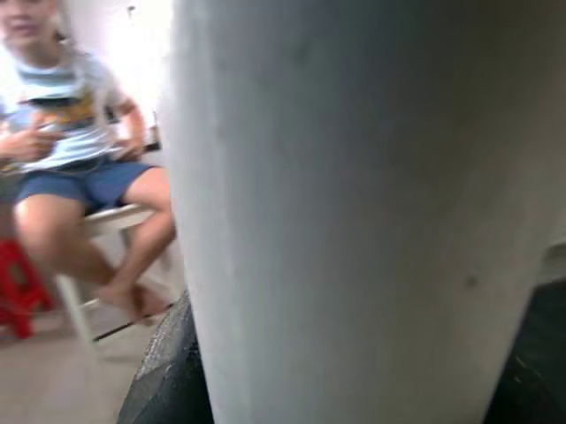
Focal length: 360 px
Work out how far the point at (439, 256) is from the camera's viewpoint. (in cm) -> 4.9
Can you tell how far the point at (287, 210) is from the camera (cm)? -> 4.8
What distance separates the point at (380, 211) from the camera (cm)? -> 4.7
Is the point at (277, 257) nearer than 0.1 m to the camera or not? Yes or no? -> yes
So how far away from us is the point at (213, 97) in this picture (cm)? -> 4.5
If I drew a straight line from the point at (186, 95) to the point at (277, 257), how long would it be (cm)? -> 2.5
